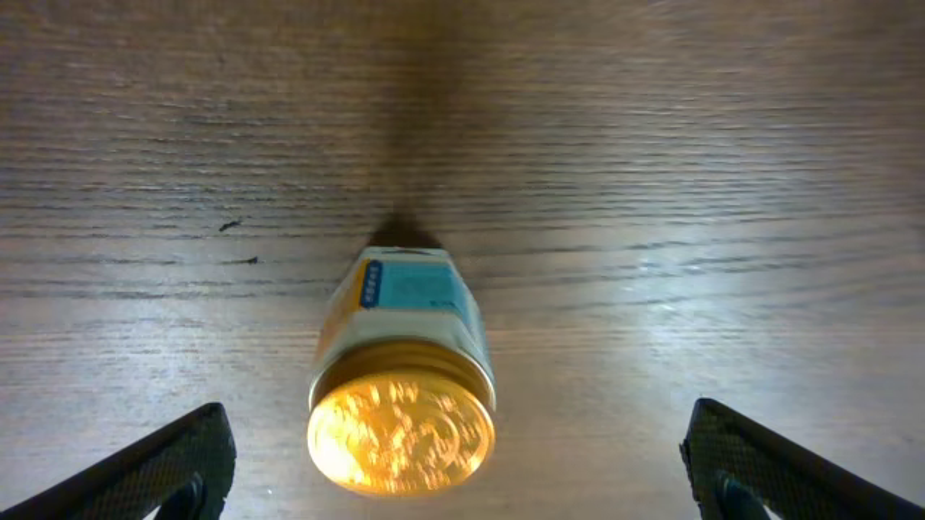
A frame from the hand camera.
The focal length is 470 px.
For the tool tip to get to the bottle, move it 11 mm to the left, 12 mm up and 1 mm forward.
